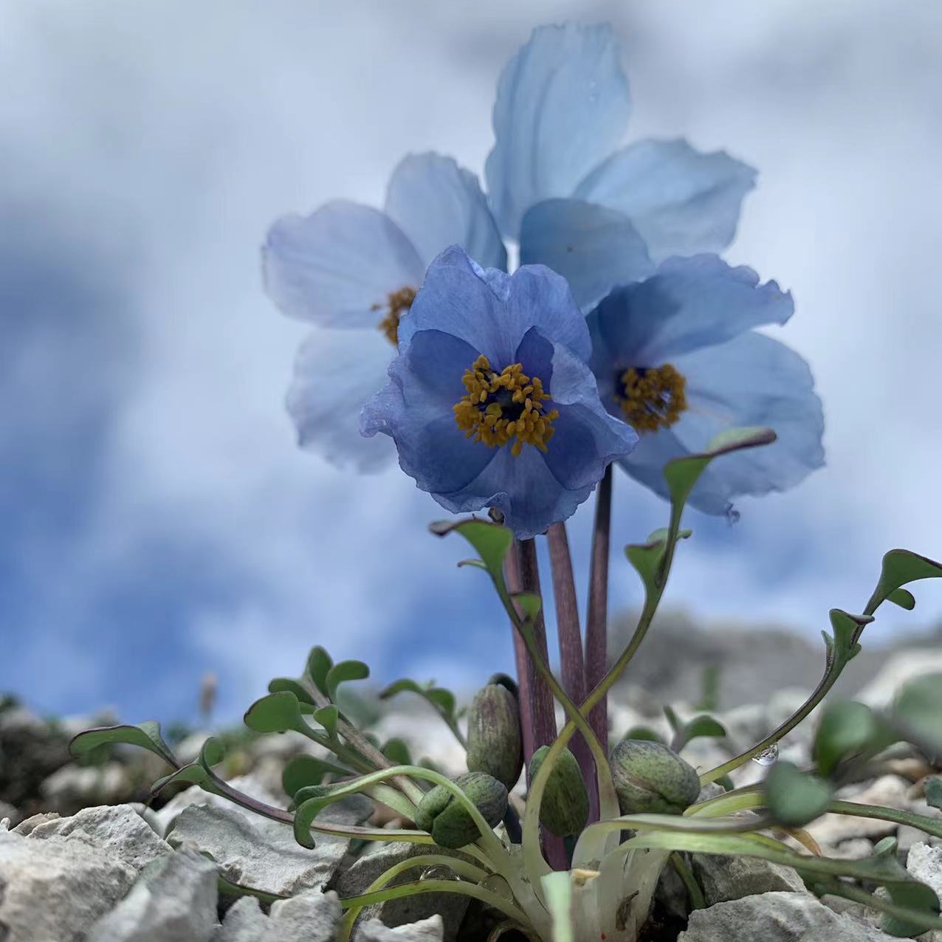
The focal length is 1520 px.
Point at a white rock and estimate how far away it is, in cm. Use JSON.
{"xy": [257, 849], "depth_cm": 23.7}
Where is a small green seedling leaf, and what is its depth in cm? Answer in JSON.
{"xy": [714, 449], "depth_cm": 19.9}
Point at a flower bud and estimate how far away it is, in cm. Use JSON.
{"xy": [495, 734], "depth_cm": 23.1}
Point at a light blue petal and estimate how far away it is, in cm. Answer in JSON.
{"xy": [555, 117], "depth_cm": 26.5}
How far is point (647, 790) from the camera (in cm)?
21.3
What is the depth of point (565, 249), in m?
0.25
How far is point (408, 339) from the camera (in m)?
0.22
